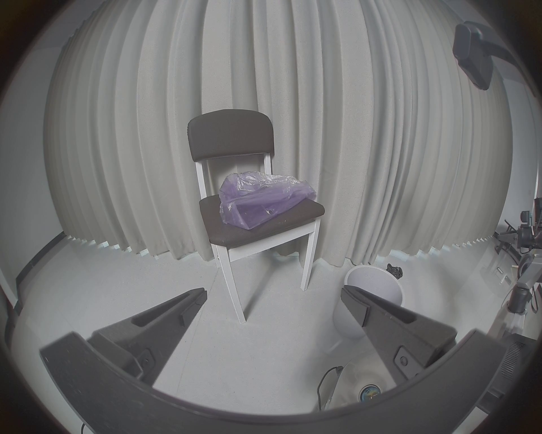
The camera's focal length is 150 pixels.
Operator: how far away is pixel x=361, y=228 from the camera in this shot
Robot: 71.4 centimeters
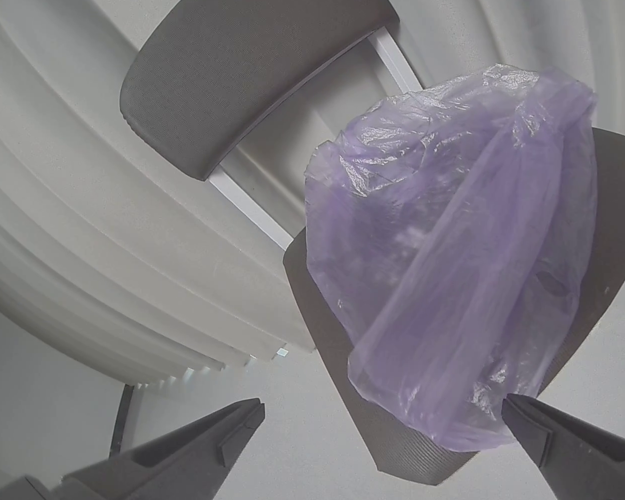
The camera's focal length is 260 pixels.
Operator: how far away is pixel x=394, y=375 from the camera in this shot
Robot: 11.6 centimeters
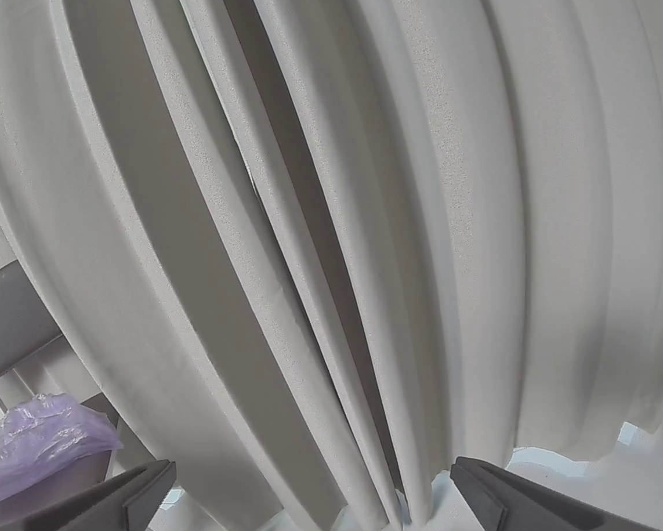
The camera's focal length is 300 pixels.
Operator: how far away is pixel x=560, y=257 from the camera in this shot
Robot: 39.0 centimeters
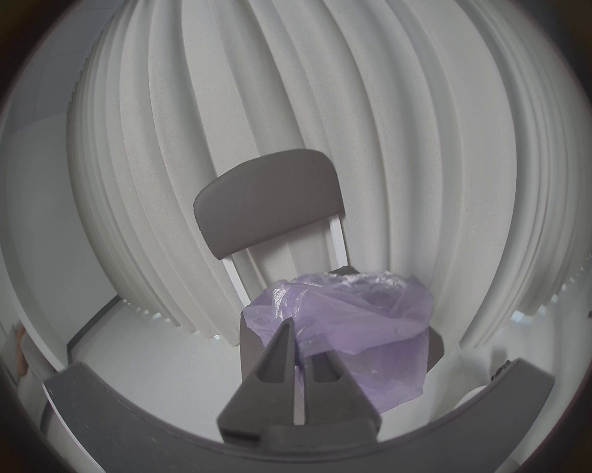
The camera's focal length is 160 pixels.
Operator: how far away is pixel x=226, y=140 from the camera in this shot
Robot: 38.0 centimeters
